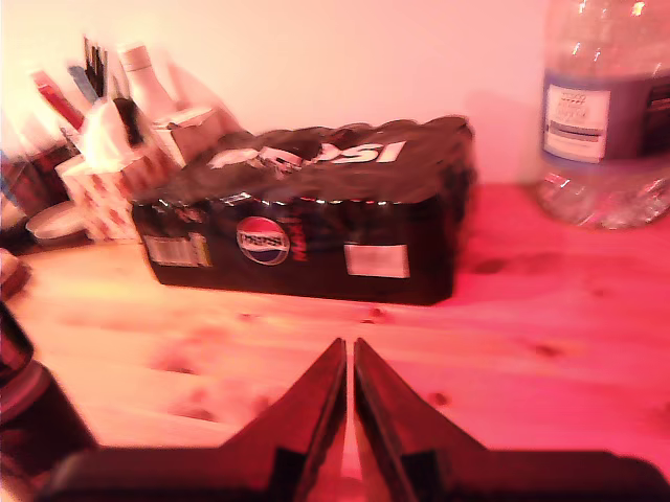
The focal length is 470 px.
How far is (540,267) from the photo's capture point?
51.8 centimetres

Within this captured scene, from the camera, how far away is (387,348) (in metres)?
0.452

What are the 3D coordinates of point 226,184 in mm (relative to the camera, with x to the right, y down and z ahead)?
(-137, -82, 561)

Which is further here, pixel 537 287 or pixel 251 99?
pixel 251 99

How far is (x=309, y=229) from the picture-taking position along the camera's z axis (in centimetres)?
49.6

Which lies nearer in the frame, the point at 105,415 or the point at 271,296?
the point at 105,415

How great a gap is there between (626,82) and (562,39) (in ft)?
0.281

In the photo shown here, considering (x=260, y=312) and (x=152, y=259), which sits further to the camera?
(x=152, y=259)

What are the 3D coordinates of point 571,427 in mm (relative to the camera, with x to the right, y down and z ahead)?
(168, 128, 350)

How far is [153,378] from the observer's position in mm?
474

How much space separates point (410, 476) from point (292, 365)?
1.308 ft

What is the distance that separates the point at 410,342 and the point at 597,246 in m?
0.251

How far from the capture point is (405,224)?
0.452m

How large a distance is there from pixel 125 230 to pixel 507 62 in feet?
1.979

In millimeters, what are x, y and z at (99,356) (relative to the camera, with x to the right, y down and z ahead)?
(-265, 112, 521)

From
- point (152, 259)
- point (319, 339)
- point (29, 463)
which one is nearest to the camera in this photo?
point (29, 463)

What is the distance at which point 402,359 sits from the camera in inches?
17.20

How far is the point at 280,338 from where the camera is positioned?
19.43 inches

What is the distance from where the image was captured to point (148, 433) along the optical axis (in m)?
0.414

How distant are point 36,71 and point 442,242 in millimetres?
662

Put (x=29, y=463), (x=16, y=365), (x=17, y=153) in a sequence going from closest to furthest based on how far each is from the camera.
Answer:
1. (x=16, y=365)
2. (x=29, y=463)
3. (x=17, y=153)

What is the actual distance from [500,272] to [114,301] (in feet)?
1.569

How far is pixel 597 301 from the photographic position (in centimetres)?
45.7
